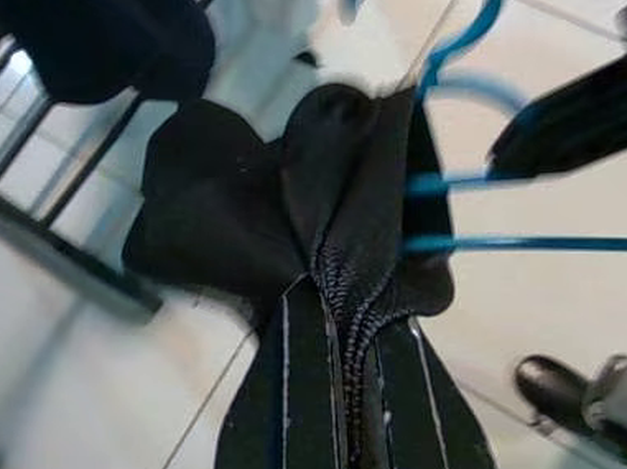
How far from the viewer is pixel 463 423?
7.8 centimetres

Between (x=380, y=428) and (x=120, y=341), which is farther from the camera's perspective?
(x=120, y=341)

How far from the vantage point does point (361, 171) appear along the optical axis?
4.77 inches

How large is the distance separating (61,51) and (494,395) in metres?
0.630

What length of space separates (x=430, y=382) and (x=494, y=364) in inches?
31.53

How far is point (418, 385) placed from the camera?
0.265 ft

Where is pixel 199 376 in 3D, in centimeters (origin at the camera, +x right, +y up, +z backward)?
(-15.2, -18.7, -89.3)

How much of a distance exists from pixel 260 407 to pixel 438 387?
2.2 cm

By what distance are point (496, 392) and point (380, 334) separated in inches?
31.61

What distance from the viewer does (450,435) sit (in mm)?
76

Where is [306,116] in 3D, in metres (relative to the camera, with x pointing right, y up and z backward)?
(-0.002, 0.025, -0.140)

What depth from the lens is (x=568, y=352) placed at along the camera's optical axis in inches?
33.10

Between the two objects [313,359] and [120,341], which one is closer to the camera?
[313,359]

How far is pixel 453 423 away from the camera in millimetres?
78

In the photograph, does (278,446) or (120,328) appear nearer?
(278,446)

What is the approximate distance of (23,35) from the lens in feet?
1.789

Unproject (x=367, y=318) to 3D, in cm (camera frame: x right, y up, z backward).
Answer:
(0.7, -1.1, -9.1)

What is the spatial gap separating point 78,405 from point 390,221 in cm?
89.3

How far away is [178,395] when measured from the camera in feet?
2.919

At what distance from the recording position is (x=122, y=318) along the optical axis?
36.46 inches

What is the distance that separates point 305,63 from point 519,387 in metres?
0.540
